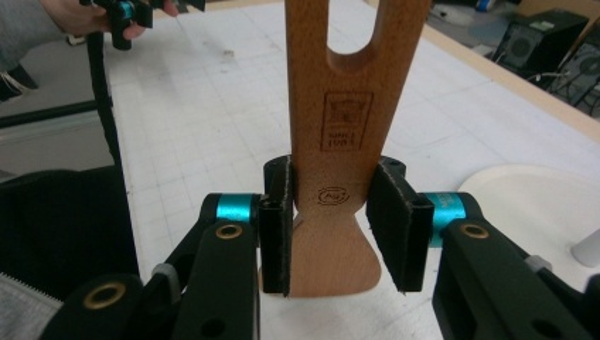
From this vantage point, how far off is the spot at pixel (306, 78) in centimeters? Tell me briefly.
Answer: Roughly 7.3 centimeters from the viewpoint.
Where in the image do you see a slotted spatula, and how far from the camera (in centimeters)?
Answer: (333, 128), 8.2 centimeters
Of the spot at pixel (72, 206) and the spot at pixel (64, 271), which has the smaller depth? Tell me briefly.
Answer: Should be the spot at pixel (64, 271).
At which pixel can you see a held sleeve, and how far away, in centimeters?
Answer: I can't see the held sleeve here.
